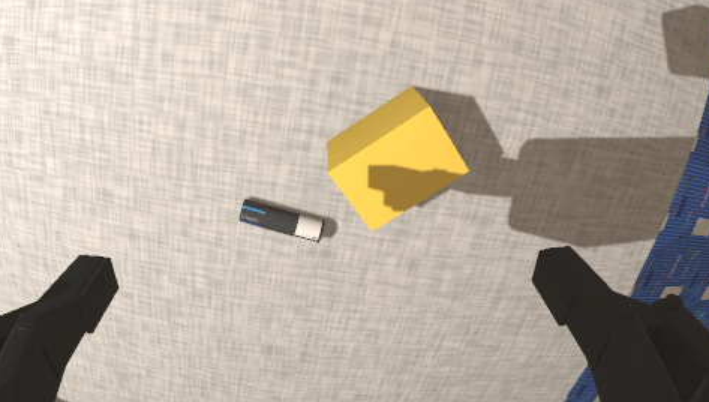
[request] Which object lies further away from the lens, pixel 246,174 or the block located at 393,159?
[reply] pixel 246,174
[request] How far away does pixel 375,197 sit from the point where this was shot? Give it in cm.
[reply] approximately 22.2 centimeters
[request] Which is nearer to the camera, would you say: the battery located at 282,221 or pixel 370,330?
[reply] the battery located at 282,221
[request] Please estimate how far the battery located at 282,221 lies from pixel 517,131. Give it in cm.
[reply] approximately 15.1 centimeters
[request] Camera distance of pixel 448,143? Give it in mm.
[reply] approximately 212 millimeters
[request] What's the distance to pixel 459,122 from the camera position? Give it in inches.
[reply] approximately 10.1 inches
